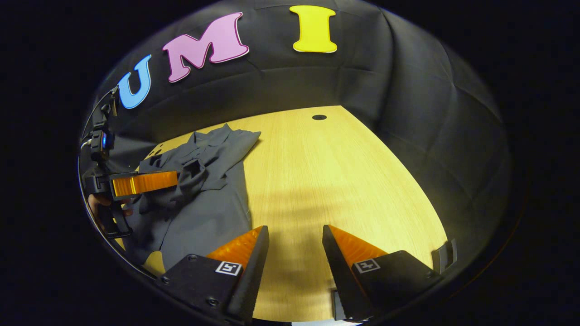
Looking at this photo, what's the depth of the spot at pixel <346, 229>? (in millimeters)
195 millimeters
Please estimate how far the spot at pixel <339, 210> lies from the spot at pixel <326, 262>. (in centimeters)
10.2 centimeters
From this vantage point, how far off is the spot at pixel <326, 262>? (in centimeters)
16.0 centimeters
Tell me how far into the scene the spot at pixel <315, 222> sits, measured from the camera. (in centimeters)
21.7 centimeters
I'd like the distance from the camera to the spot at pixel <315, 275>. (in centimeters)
14.6 centimeters
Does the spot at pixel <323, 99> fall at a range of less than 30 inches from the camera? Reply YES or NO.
YES
